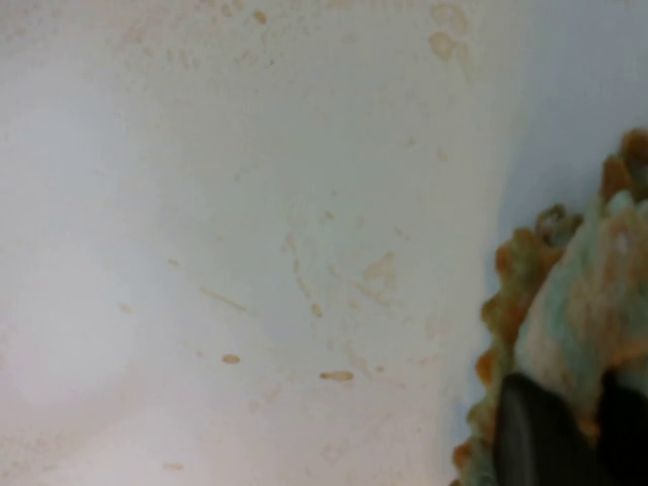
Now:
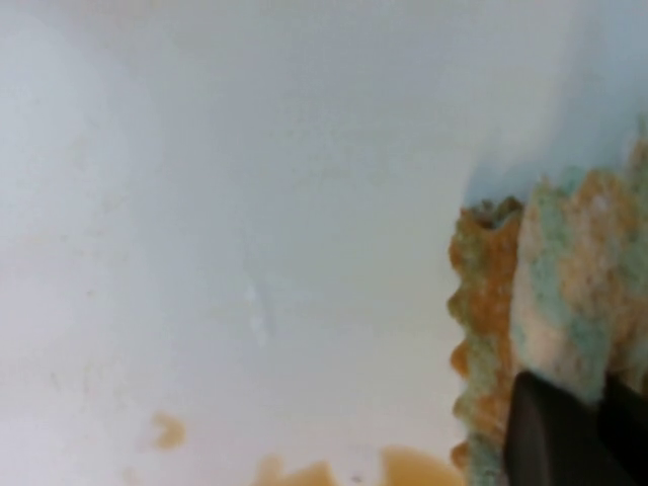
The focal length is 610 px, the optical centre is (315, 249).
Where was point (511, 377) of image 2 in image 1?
moved
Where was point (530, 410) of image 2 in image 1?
on the gripper
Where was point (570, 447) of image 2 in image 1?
on the gripper
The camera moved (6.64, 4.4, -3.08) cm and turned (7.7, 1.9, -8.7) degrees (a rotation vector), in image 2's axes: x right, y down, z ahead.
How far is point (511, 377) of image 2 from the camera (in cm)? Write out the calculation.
In image 1: it moved, so can't triangulate
Estimated depth ≈ 12.1 cm
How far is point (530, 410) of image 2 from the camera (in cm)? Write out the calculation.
In image 1: it moves with the camera, so can't triangulate
Estimated depth ≈ 10.1 cm
